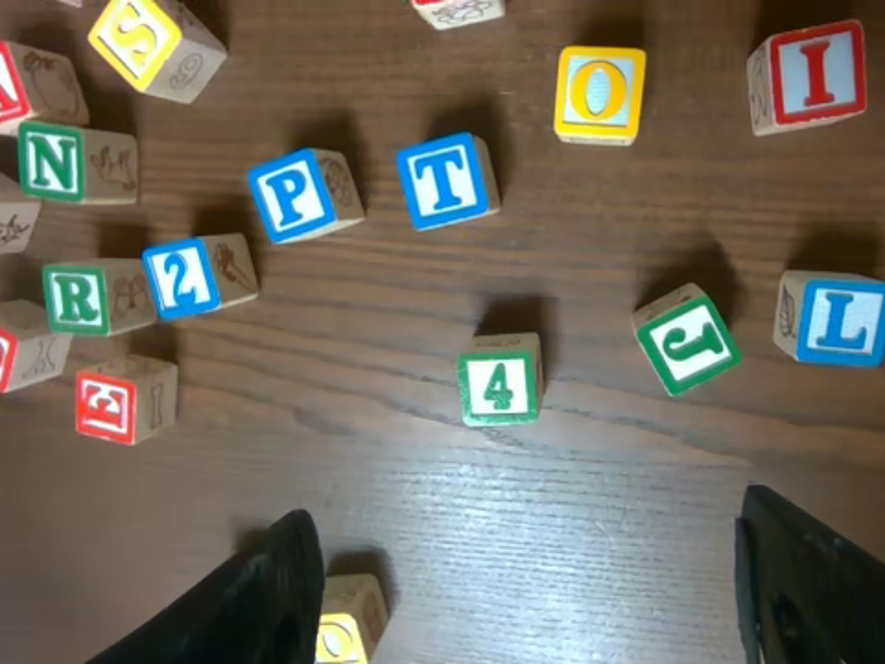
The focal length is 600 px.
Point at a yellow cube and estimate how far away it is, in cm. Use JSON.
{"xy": [601, 72], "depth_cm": 20.6}
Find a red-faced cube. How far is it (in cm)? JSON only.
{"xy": [806, 65], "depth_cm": 19.7}
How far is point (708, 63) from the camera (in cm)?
22.8
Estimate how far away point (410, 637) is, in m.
0.30
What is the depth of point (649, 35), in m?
0.23
